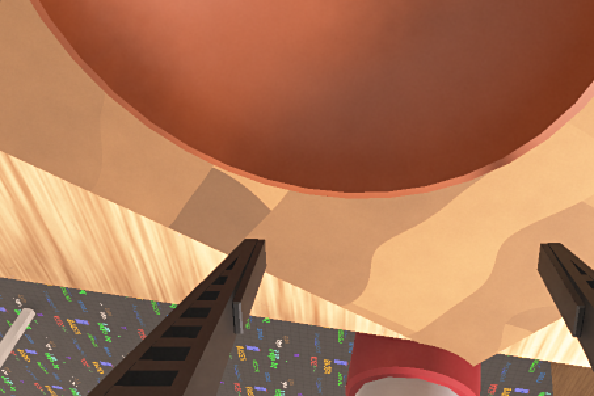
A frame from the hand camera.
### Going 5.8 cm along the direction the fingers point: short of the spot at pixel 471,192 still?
Yes

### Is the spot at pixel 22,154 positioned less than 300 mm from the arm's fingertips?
Yes

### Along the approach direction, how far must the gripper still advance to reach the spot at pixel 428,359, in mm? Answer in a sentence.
The fingertips would come level with the spot at pixel 428,359 after a forward move of 136 mm.

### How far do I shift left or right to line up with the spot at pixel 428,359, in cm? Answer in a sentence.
The left-right offset of the spot at pixel 428,359 with respect to the end effector is 2.4 cm right.

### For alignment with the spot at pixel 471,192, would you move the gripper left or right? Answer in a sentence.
Relative to the gripper, the spot at pixel 471,192 is on the right.

